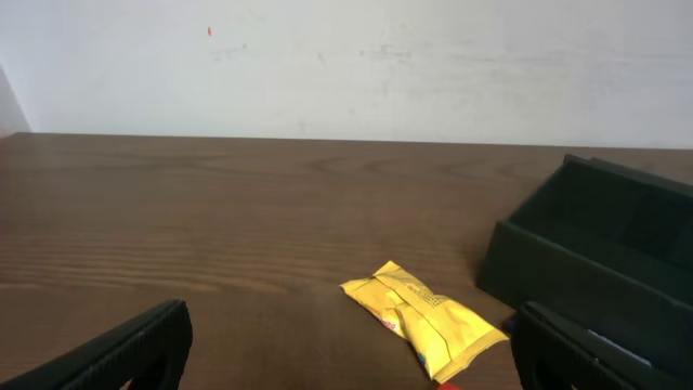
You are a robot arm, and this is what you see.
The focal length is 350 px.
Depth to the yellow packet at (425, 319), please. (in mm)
around 263 mm

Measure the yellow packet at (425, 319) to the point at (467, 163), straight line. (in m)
around 0.35 m

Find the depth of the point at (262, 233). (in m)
around 0.39 m

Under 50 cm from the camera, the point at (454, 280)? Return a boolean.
true

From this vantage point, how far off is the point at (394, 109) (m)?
around 0.60 m

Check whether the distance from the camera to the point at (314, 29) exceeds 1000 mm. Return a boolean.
false

